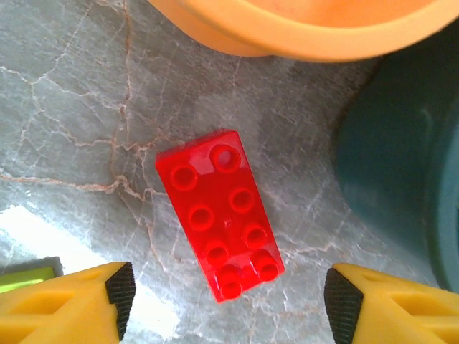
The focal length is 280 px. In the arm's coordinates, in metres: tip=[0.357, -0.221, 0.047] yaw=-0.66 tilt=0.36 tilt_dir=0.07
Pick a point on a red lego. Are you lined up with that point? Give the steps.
Red lego: at (206, 175)
Going straight down, the gripper lands at: (219, 255)
Error right in the image ~ -0.004 m
Error up in the image ~ 0.031 m
Image right, in the arm's axes = (cos(yaw), sin(yaw)) = (cos(-0.66), sin(-0.66)) = (0.790, -0.613)
Image up, in the arm's axes = (-sin(yaw), cos(yaw)) = (0.613, 0.790)
Move = error right * image right + error up * image up = -0.004 * (0.790, -0.613) + 0.031 * (0.613, 0.790) = (0.016, 0.027) m
New position = tip + move = (0.357, -0.221) + (0.016, 0.027) = (0.373, -0.194) m
Length of the move = sqrt(0.016**2 + 0.027**2) = 0.031 m
Lined up (within 0.02 m)? 0.031 >= 0.02, so no
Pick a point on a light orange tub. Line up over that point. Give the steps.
Light orange tub: at (311, 30)
Going straight down, the gripper lands at: (219, 255)
Error right in the image ~ 0.008 m
Error up in the image ~ 0.068 m
Image right, in the arm's axes = (cos(yaw), sin(yaw)) = (cos(-0.66), sin(-0.66)) = (0.790, -0.613)
Image up, in the arm's axes = (-sin(yaw), cos(yaw)) = (0.613, 0.790)
Move = error right * image right + error up * image up = 0.008 * (0.790, -0.613) + 0.068 * (0.613, 0.790) = (0.048, 0.049) m
New position = tip + move = (0.357, -0.221) + (0.048, 0.049) = (0.405, -0.172) m
Length of the move = sqrt(0.048**2 + 0.049**2) = 0.069 m
Lined up before the move (within 0.02 m)? 0.069 >= 0.02, so no
